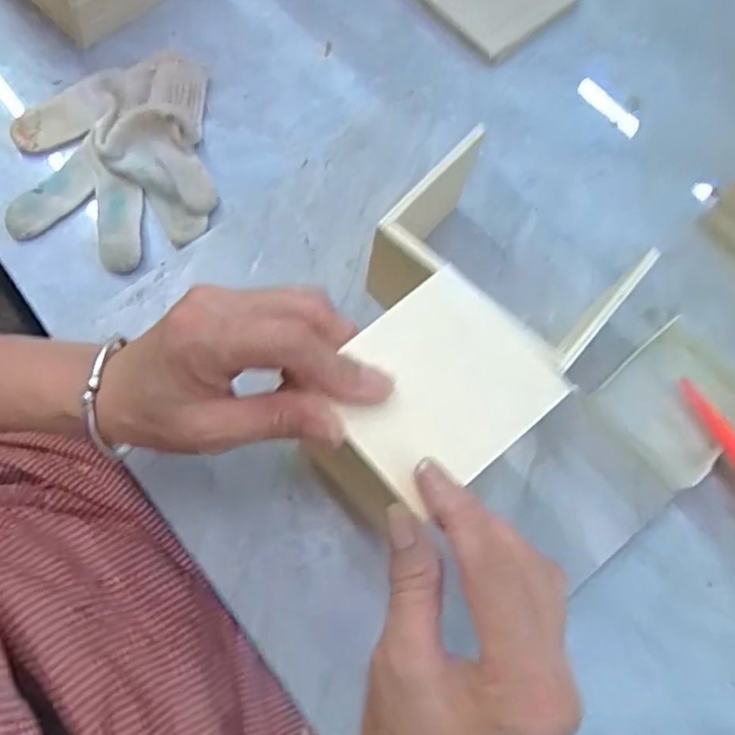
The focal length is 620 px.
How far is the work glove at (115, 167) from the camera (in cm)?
40.8
